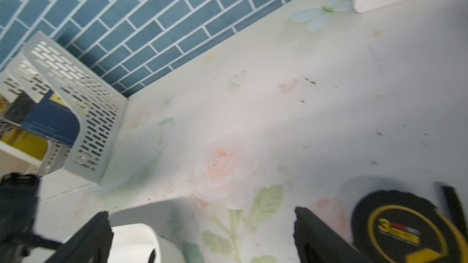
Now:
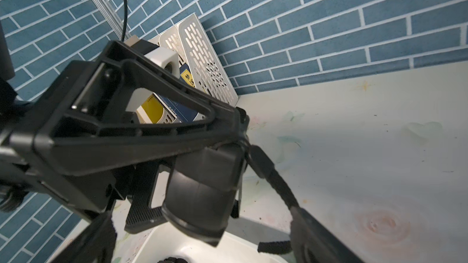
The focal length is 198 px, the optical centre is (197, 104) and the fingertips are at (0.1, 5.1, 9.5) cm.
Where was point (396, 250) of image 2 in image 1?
[226, 171]
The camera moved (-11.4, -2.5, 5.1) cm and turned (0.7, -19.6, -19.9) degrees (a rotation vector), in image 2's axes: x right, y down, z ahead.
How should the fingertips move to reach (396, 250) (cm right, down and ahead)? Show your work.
In image 1: (226, 171)
Lens distortion: small
Corrected for the turn = (226, 171) rotated by (-0.7, 19.6, 19.9) degrees = (272, 199)
Parallax in x = 272 - 396 = -124 px
Pixels from centre = 272 - 197 = 75 px
Depth = (focal length × move right - pixels from centre × move ahead) / parallax = (198 × (-11.4) - 75 × 5.1) / (-124) = (-2257.2 - 382.5) / (-124) = -2639.7 / (-124) = 21.3 cm
Right of the camera ≈ 21.5 cm
Down from the camera ≈ 14.6 cm
Offset = (right, down, depth) - fingertips = (21.5, 14.6, 21.3) - (0.1, 5.1, 9.5) = (21.4, 9.5, 11.8) cm
Between the fingers? no
